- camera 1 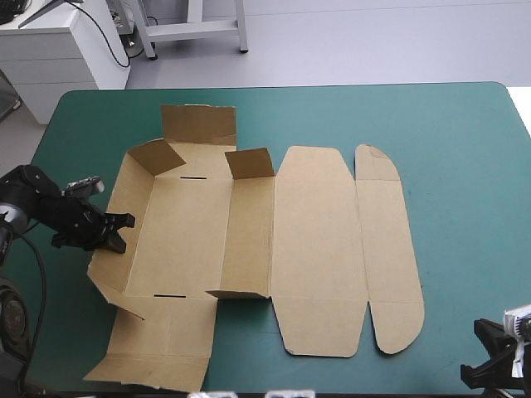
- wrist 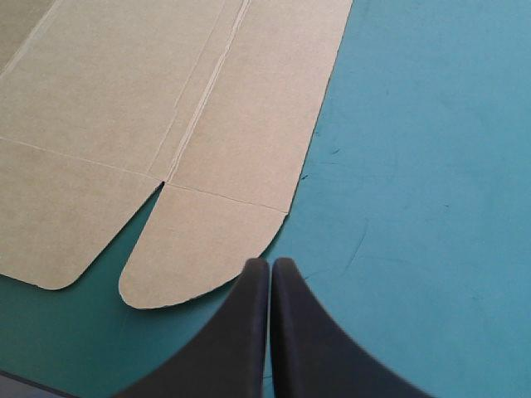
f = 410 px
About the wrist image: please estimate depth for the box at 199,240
Somewhere near 11.3 inches.
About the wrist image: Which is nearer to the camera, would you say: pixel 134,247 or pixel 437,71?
Going with pixel 134,247.
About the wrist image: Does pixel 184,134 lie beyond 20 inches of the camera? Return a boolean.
False
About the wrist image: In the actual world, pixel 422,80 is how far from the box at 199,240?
roughly 8.9 inches
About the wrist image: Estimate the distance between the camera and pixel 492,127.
Looks like 12.7 inches.
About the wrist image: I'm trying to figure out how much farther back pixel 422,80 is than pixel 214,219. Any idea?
by 2.1 inches
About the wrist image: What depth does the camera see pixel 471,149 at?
Depth: 12.4 inches.
